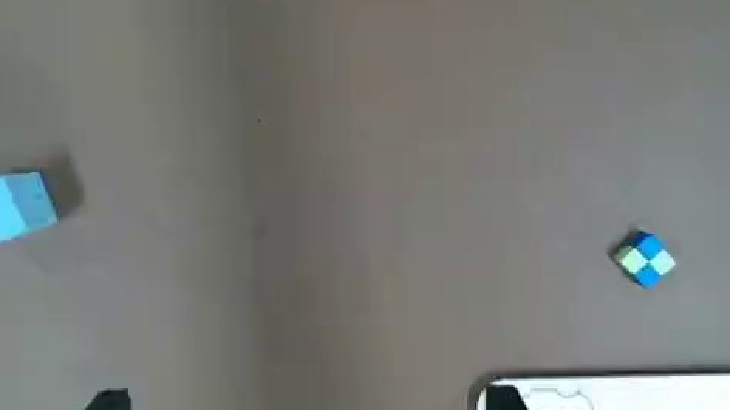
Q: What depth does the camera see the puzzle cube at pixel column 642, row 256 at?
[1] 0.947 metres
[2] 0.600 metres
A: 2
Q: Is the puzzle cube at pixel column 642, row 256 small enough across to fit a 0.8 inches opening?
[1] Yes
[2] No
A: 2
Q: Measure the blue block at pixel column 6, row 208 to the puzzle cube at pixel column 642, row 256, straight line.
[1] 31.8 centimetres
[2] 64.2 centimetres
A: 2
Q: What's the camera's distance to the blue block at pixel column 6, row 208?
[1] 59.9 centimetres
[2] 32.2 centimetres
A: 1
